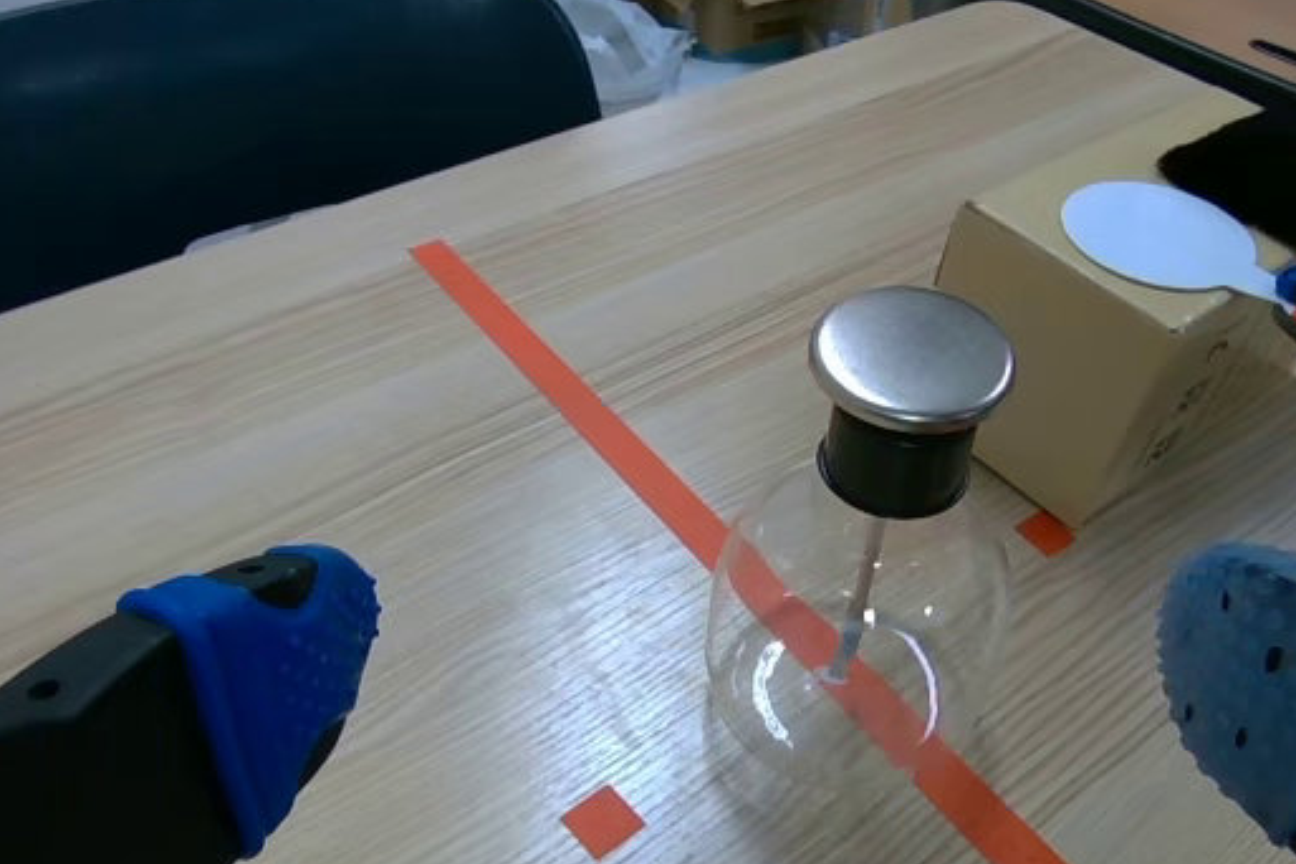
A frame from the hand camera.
What gripper opening do I need for the metal cap? Tell me briefly. Something like 4.7 centimetres.
Please determine how far apart the metal cap at (910,362) and the flask at (860,589) are. Tell me briefly. Just about 6.6 centimetres.
